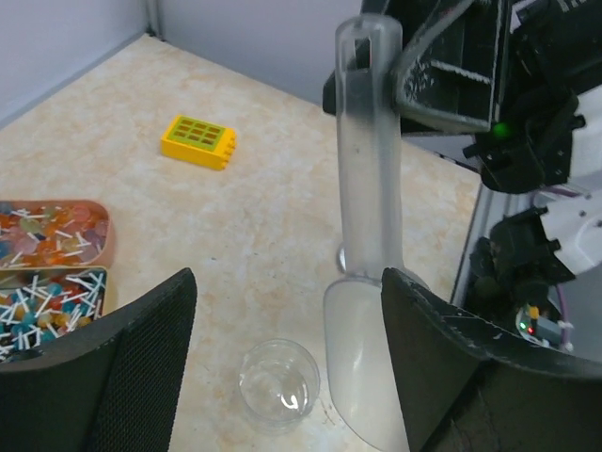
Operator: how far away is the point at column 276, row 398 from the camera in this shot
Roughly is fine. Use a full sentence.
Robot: In camera coordinates, the point at column 276, row 398 has a depth of 44 centimetres.
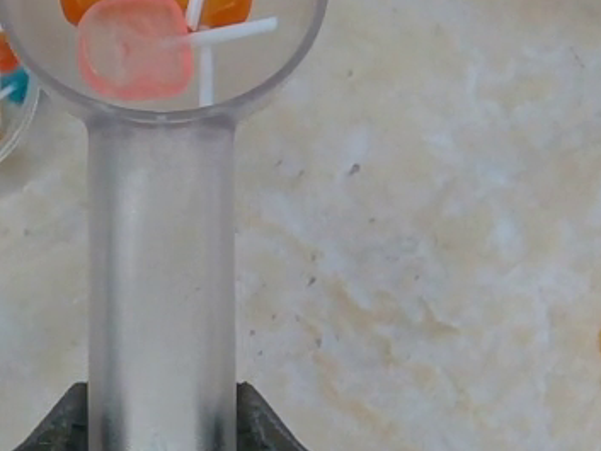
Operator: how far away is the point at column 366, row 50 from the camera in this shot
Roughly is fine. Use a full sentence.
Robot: In camera coordinates, the point at column 366, row 50 has a depth of 36 centimetres.
